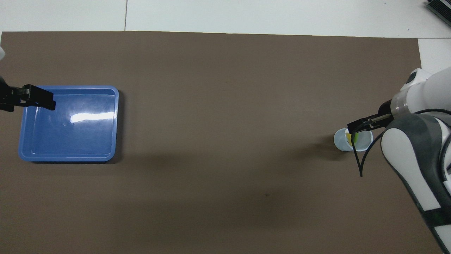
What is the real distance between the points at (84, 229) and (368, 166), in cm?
101.2
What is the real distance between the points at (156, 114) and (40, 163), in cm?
43.6
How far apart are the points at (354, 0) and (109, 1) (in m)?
0.98
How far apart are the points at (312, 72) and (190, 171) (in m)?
0.59
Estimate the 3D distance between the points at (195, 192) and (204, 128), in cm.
22.6
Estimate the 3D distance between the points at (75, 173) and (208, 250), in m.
0.54
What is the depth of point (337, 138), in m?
0.86
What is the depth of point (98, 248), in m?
0.81
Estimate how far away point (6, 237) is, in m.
0.81
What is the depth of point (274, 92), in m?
0.90
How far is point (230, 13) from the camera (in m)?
0.95
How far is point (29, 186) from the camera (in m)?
0.84
